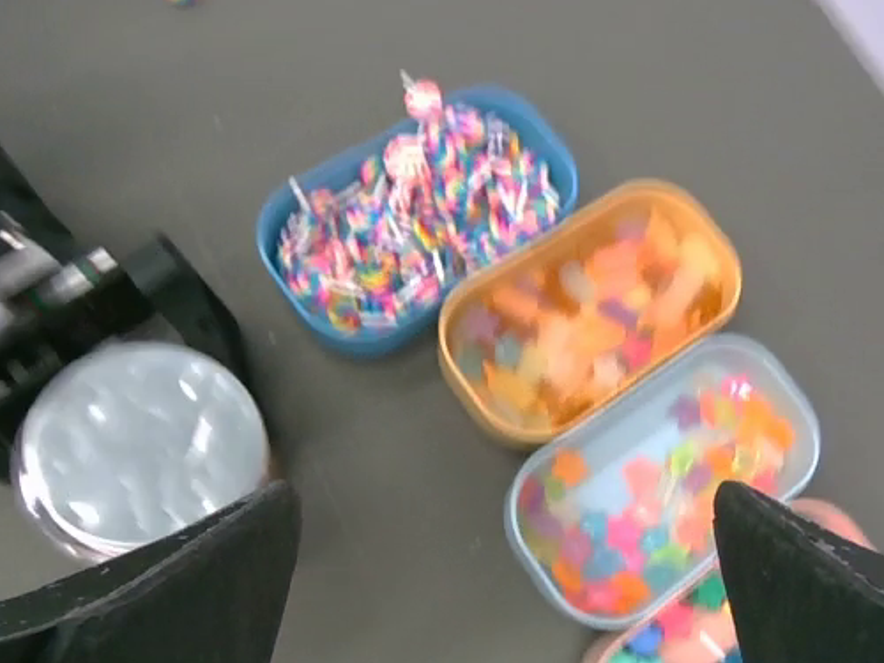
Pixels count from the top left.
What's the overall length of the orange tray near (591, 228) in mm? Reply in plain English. About 189 mm.
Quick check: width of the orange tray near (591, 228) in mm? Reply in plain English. Around 101 mm, I'd say.
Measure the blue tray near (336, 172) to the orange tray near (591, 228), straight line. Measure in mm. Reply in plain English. Estimated: 154 mm.
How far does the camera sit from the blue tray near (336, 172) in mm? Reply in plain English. The camera is 399 mm from the blue tray near (336, 172).
